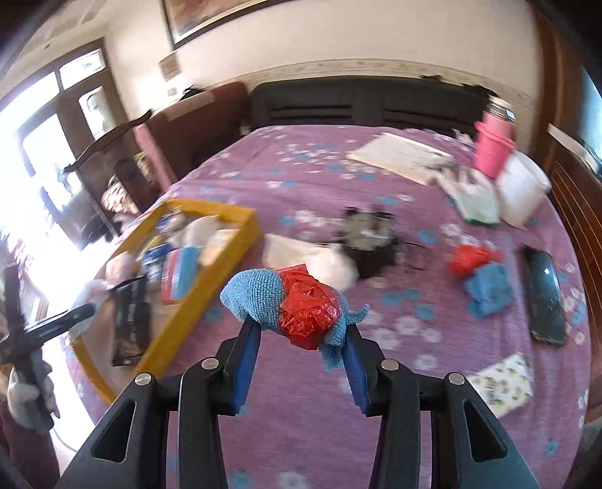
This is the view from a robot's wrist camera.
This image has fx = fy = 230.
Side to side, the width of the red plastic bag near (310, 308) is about 2.9 cm.
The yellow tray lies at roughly 20.7 cm from the camera.
